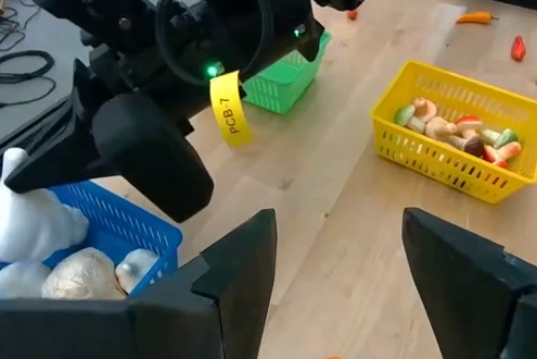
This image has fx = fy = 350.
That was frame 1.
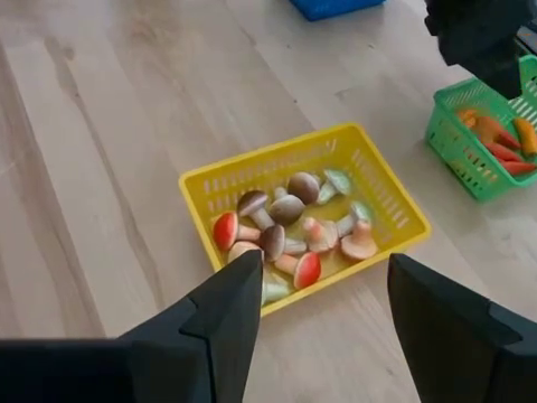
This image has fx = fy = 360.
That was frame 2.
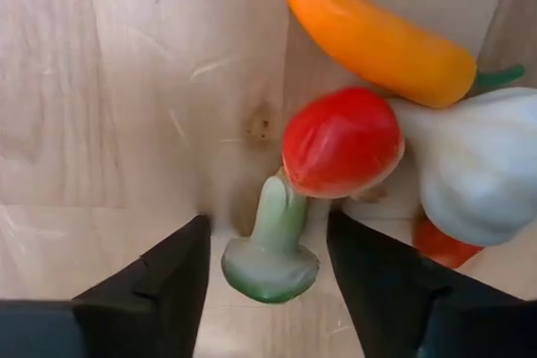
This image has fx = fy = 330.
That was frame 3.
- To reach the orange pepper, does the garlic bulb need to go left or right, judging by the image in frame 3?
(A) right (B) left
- (B) left
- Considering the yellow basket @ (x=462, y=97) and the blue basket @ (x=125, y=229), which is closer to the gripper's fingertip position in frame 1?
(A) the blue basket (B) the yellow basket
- (A) the blue basket
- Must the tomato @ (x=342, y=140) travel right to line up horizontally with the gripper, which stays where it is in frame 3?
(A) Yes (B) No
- (B) No
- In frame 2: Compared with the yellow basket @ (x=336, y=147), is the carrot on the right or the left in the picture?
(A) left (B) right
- (B) right
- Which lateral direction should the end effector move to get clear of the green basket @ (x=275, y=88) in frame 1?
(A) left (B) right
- (B) right
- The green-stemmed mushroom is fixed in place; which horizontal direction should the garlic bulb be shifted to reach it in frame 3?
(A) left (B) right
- (A) left
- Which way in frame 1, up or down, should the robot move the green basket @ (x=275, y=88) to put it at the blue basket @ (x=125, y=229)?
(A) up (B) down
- (B) down
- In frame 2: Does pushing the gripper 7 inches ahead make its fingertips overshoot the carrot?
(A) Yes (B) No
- (B) No
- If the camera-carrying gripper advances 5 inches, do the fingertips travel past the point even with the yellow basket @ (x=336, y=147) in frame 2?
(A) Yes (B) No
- (B) No
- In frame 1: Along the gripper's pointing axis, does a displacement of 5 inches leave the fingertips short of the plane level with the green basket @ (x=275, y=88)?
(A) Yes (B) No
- (A) Yes
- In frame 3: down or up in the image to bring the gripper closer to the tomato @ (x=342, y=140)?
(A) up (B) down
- (A) up
